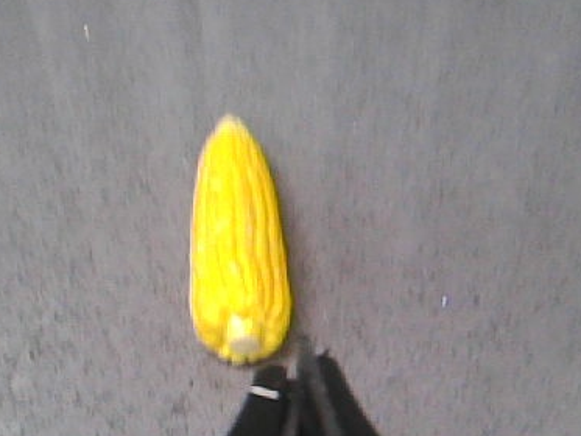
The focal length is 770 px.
Of pixel (337, 73) and pixel (521, 382), the one farther from the camera is pixel (337, 73).
Depth-wise, of pixel (16, 257) and pixel (338, 105), the nearer is pixel (16, 257).
The picture puts pixel (278, 282) at a depth of 14.8 inches.
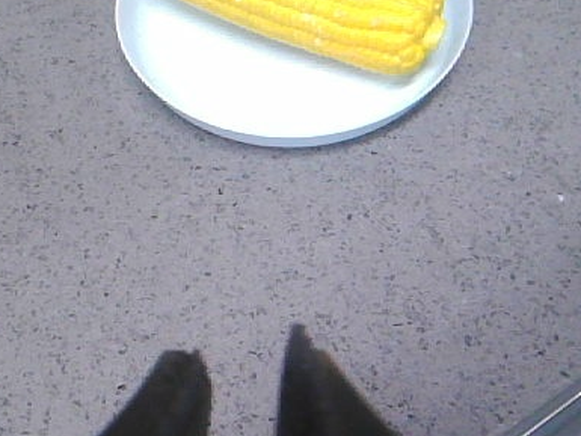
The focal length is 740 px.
The picture puts pixel (334, 211) at a depth of 13.4 inches.
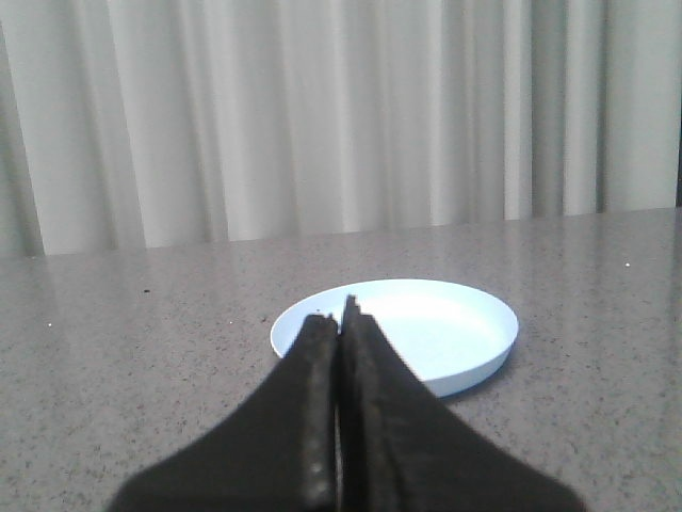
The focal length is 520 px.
The picture puts pixel (362, 472) at a depth of 3.0 inches.
